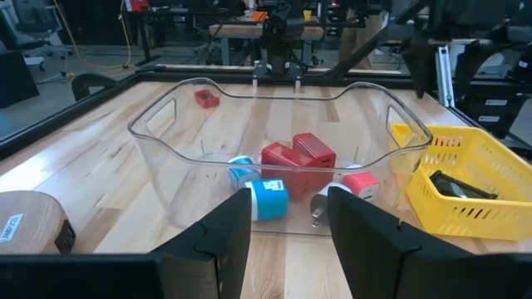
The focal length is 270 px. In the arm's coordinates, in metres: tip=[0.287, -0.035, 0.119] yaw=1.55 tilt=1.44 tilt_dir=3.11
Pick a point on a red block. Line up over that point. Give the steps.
Red block: at (279, 154)
Where the gripper would land: below the picture
Gap right in the picture ≈ 0.005 m
Gap up in the picture ≈ 0.181 m
Picture right, in the arm's axes = (cos(yaw), sin(yaw)) = (cos(1.55), sin(1.55)) = (0.021, 1.000)
Picture up, in the arm's axes = (-sin(yaw), cos(yaw)) = (-1.000, 0.021)
Move = gap right × picture right + gap up × picture up = 0.005 × (0.021, 1.000) + 0.181 × (-1.000, 0.021) = (-0.181, 0.009) m
New position = tip + move = (0.287, -0.035) + (-0.181, 0.009) = (0.106, -0.026) m
Length of the move = √((-0.181)² + 0.009²) = 0.181 m
Already lined up (within 0.02 m)? 0.181 ≥ 0.02, so no
